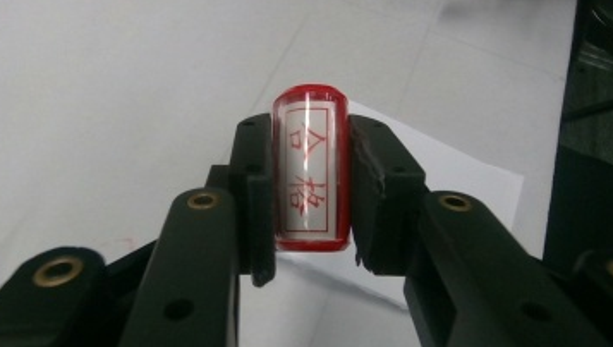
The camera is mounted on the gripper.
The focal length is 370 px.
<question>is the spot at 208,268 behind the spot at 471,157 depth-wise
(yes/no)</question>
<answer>no</answer>
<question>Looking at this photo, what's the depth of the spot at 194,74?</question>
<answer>26.2 cm</answer>
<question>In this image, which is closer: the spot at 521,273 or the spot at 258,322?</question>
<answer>the spot at 521,273</answer>
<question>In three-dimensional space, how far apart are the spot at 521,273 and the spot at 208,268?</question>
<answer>5.1 cm</answer>
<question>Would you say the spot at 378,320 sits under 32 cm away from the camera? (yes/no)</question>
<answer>yes</answer>
